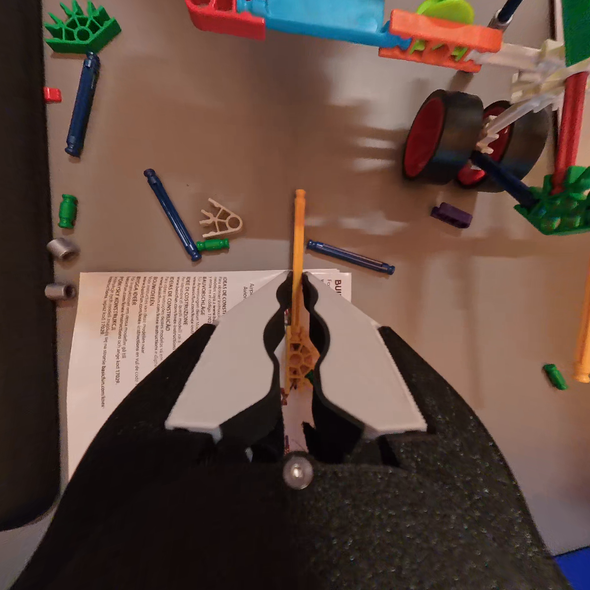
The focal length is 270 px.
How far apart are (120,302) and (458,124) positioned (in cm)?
18.8

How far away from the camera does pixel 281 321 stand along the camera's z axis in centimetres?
10.3

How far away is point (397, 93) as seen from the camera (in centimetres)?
16.8

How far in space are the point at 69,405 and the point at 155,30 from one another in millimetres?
208

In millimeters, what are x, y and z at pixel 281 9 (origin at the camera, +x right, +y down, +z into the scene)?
(-4, -89, 86)

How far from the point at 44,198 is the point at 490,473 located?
0.712ft

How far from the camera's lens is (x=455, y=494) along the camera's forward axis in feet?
0.16

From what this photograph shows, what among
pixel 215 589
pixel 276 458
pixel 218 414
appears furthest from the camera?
pixel 276 458

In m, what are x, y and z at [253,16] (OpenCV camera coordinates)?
(-0.013, -0.087, 0.086)

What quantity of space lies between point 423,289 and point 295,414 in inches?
4.33

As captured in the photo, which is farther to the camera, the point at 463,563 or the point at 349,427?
the point at 349,427

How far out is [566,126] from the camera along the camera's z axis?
92 millimetres

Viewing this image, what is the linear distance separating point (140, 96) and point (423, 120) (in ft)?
0.52

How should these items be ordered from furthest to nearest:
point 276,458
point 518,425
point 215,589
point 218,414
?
1. point 518,425
2. point 276,458
3. point 218,414
4. point 215,589

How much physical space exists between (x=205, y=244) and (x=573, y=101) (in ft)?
0.53

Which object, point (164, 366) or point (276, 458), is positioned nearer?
point (164, 366)

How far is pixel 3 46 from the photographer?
136 mm

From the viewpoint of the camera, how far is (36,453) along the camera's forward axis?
0.448ft

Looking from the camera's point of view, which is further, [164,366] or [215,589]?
[164,366]

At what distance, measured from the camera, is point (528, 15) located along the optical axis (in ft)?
0.57

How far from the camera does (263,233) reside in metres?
0.16

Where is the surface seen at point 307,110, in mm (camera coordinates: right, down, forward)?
(8, -111, 163)

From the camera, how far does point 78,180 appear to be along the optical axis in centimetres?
15.2
